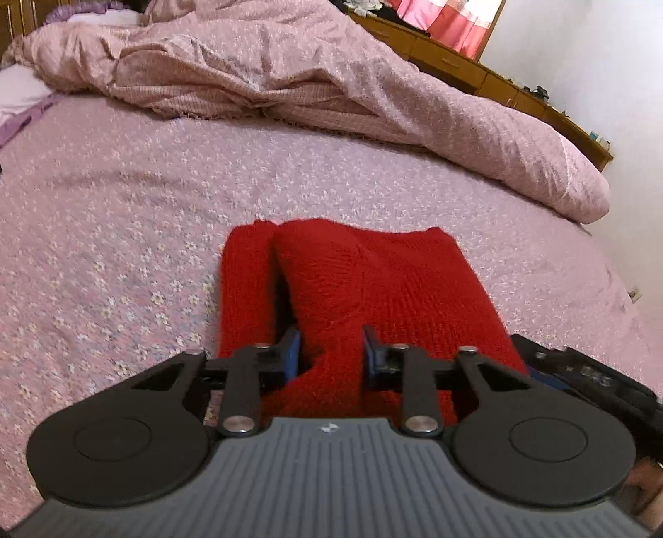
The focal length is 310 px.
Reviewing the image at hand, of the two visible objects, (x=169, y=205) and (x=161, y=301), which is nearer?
(x=161, y=301)

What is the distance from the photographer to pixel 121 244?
25.2 centimetres

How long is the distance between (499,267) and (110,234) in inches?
20.27

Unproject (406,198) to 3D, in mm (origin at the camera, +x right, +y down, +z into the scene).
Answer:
(118, -98, 474)

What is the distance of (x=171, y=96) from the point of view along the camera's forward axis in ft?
1.45

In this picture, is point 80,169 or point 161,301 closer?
point 161,301

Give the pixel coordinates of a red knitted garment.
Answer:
[365, 286]

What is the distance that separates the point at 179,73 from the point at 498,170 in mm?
701

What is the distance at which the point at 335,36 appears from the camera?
2.757ft

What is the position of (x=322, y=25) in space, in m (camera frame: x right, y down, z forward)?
(-0.029, -0.777, 0.804)

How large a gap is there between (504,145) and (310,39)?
1.610 ft

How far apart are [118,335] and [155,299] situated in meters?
0.05

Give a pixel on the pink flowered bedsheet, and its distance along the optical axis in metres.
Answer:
[124, 232], 0.264 metres

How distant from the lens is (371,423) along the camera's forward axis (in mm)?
61

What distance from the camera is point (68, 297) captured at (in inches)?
7.66

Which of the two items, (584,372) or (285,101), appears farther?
(285,101)

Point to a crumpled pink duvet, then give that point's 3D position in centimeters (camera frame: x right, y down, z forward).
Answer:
(290, 83), at (-7.1, -31.1, 47.6)

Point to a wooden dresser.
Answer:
(497, 79)

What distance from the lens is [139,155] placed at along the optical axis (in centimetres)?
35.9

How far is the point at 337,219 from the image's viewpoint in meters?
0.38

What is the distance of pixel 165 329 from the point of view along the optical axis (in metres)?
0.21
